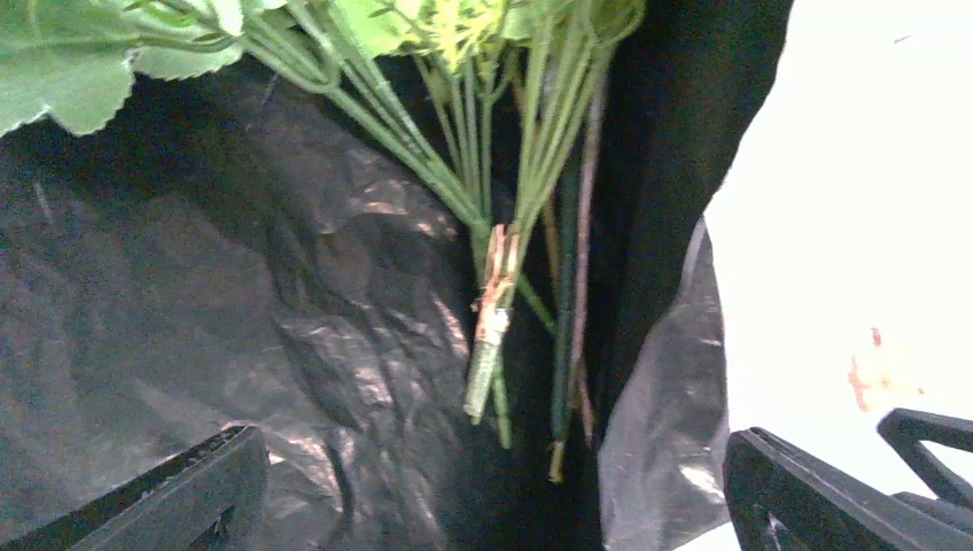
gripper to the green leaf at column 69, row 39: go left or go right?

Left.

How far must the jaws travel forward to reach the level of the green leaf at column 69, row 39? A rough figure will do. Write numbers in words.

Fifty-six millimetres.

